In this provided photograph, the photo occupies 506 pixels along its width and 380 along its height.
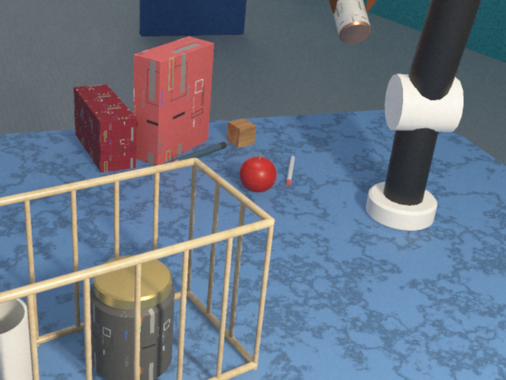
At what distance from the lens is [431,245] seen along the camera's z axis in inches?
42.42

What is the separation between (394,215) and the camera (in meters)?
1.096

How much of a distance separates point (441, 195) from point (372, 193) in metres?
0.164

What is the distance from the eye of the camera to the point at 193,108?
4.159ft

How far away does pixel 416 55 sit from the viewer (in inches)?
39.65

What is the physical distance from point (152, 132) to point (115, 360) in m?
0.538

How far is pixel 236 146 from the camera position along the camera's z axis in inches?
52.34

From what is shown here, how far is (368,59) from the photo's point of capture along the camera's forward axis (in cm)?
432.0

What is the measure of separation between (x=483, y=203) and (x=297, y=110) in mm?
2303

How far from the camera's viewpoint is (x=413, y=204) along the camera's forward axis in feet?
3.643

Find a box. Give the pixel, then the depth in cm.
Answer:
[105, 127], 115.6 cm

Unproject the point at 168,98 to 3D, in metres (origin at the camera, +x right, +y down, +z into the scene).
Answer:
(-0.142, -0.153, 1.193)

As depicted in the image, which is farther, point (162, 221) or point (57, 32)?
point (57, 32)

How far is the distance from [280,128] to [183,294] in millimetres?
784

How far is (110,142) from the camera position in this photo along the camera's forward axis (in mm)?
1173

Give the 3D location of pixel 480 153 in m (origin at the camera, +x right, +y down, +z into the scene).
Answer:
(0.450, -0.073, 1.404)

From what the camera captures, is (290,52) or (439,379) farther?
(290,52)
